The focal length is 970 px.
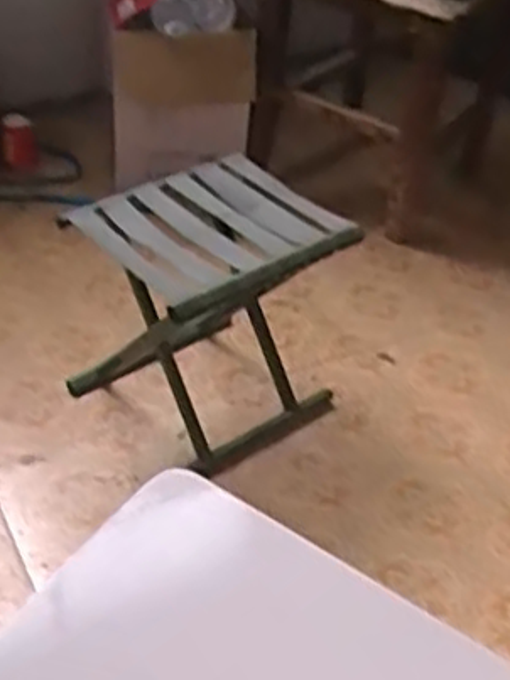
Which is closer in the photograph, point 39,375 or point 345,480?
point 345,480

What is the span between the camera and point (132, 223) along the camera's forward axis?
124.0cm

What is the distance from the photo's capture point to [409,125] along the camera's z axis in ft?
5.416

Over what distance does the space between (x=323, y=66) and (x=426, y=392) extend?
73.5 centimetres

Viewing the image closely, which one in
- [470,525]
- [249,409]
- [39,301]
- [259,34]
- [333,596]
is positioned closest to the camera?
[333,596]

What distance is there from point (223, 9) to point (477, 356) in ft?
2.284

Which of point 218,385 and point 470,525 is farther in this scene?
point 218,385

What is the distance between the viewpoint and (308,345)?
1.479 meters

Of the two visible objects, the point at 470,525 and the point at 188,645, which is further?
the point at 470,525

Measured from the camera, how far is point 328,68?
1.858 metres

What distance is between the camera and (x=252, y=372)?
1.421 metres

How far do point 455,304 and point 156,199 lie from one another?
22.53 inches

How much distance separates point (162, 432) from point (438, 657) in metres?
0.691

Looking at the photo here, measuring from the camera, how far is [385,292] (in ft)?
5.336

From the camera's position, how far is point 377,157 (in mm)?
1767

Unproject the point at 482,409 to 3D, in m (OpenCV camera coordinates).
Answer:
(0.321, 0.098, 1.401)

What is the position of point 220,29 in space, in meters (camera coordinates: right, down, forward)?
(-0.059, -0.524, 1.626)

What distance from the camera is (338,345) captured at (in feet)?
4.915

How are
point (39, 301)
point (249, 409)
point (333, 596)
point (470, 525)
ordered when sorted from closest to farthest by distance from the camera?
1. point (333, 596)
2. point (470, 525)
3. point (249, 409)
4. point (39, 301)

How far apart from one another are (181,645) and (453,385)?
0.815 metres

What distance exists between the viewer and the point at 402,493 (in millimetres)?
1274

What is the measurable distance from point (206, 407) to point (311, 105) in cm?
68.8

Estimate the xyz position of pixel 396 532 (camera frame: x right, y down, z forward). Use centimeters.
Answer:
(17.3, 23.6, 121.5)
